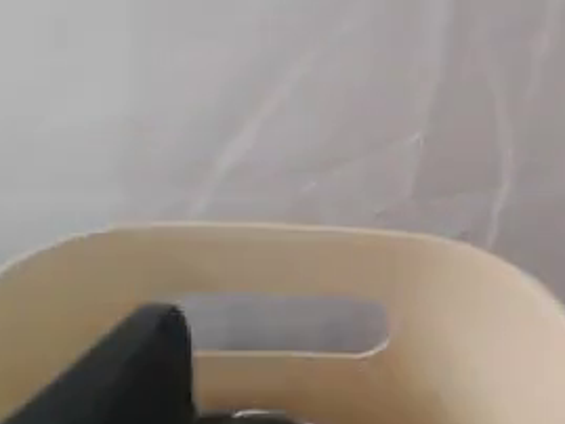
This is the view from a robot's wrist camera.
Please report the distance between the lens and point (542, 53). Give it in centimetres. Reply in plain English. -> The estimated depth of point (542, 53) from the camera is 39.8 cm.
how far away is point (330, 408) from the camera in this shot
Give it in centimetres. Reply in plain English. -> Relative to the camera, point (330, 408) sits at a depth of 38.0 cm.
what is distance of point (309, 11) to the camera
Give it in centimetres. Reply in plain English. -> Measured from the camera, point (309, 11) is 38.7 cm away.
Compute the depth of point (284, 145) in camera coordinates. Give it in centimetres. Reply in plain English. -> The depth of point (284, 145) is 43.0 cm.
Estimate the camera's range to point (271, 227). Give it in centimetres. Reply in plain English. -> In this image, the depth of point (271, 227) is roughly 32.7 cm.
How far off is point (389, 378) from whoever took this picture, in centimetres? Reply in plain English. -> Point (389, 378) is at a depth of 36.6 cm.
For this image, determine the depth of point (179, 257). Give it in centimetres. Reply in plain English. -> The camera is separated from point (179, 257) by 33.3 cm.
